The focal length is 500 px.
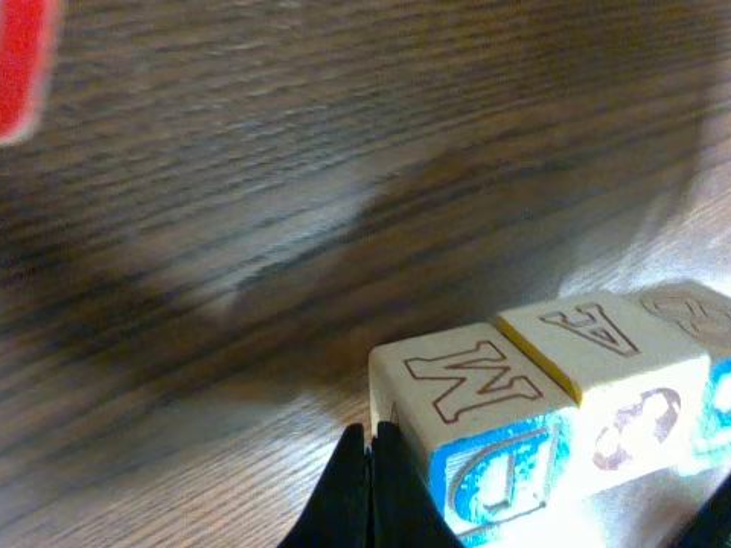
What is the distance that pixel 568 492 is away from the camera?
9.4 centimetres

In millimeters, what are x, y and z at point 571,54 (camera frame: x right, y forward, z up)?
(47, 112, 50)

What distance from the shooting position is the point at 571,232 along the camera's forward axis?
135 millimetres

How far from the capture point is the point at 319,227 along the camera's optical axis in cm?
8.9

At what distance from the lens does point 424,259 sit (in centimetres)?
10.6

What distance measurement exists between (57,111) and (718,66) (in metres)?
0.180

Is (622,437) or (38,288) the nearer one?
(38,288)

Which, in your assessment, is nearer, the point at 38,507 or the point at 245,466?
the point at 38,507

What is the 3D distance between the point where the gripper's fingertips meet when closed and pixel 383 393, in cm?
1.1

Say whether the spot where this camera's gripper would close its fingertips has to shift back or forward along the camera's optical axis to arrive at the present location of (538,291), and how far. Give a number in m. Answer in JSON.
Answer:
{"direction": "forward", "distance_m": 0.040}

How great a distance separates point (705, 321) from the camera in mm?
111

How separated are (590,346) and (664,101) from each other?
89 mm

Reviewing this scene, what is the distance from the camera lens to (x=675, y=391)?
9.4 cm

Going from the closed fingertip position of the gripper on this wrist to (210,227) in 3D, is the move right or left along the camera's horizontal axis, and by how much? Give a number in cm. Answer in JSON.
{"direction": "left", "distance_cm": 2.5}

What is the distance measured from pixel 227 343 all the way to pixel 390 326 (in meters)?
0.036

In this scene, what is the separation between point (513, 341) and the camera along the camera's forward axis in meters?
0.104

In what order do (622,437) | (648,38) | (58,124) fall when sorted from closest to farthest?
(58,124), (622,437), (648,38)

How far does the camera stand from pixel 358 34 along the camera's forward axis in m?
0.081

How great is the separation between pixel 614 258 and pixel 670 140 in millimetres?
40

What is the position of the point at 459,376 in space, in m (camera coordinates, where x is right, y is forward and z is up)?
(0.018, 0.093, -0.020)

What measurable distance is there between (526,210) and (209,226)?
0.077 m

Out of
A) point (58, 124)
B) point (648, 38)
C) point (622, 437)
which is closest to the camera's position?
point (58, 124)

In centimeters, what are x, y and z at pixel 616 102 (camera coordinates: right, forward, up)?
(6.6, 12.7, 4.5)

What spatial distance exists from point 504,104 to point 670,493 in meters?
0.312

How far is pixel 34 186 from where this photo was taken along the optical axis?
63 mm

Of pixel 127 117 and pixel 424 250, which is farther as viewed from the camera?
pixel 424 250

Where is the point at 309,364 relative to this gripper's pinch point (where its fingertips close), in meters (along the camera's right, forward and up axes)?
(-0.012, 0.003, 0.016)
